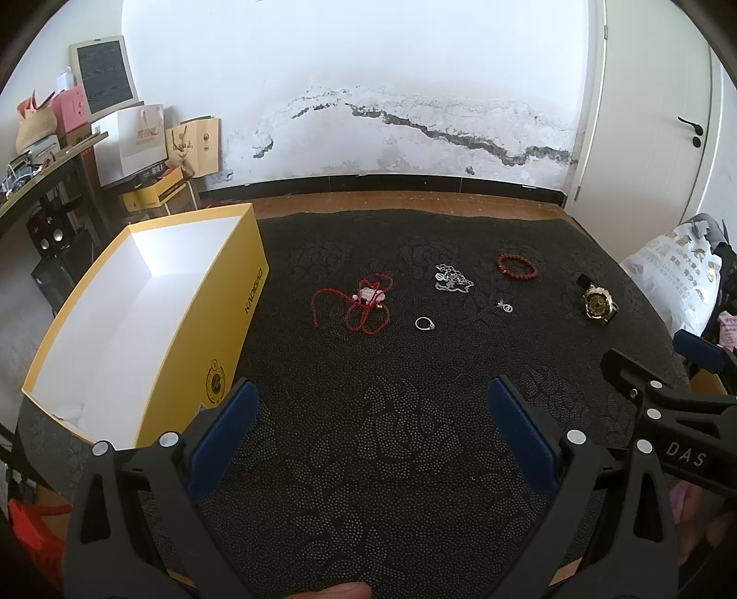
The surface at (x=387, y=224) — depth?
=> The camera sees the surface at (x=387, y=224) at a depth of 48.2 centimetres.
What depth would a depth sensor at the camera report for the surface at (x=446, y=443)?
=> The surface at (x=446, y=443) has a depth from the camera of 22.4 centimetres.
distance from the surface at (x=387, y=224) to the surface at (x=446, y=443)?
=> The distance separating the surface at (x=387, y=224) and the surface at (x=446, y=443) is roughly 36.9 centimetres.
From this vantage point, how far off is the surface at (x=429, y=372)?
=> The camera sees the surface at (x=429, y=372) at a depth of 27.9 centimetres.
